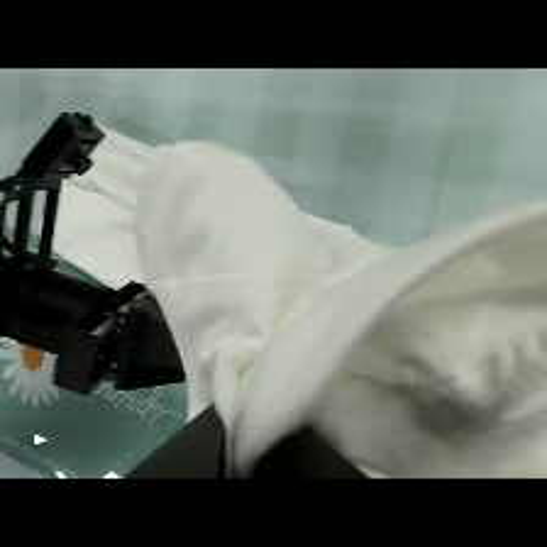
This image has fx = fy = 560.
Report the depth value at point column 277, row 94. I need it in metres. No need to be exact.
0.47 m, roughly.
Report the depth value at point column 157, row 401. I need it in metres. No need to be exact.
0.56 m, roughly.
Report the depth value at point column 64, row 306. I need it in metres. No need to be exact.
0.38 m, roughly.
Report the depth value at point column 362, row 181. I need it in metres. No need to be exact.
0.44 m, roughly.
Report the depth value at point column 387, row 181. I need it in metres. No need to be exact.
0.43 m, roughly.
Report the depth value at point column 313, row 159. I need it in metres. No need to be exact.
0.46 m, roughly.
